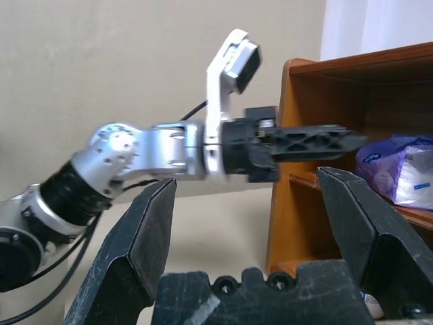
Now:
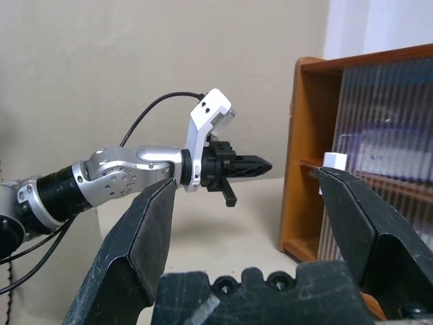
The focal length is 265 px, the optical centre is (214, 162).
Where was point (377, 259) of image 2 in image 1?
on the gripper
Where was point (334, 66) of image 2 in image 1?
[326, 69]
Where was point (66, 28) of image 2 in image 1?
[48, 28]
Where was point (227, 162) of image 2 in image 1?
moved
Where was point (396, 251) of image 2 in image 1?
on the gripper
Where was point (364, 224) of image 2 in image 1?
on the gripper
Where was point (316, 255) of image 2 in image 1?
hidden
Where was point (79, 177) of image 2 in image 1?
moved
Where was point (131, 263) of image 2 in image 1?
on the gripper
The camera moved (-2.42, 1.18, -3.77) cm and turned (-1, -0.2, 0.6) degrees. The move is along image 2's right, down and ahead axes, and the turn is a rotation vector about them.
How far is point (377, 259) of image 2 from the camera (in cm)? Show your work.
In image 1: it moves with the camera, so can't triangulate
Depth by eye ≈ 6.7 cm
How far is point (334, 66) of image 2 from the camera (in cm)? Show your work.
In image 1: (326, 69)
Lens distortion: small
Corrected for the turn = (326, 69) rotated by (1, 0.2, -0.6) degrees = (327, 62)
Parallax in x = 327 - 334 = -7 px, too small to triangulate
Depth by eye ≈ 30.6 cm
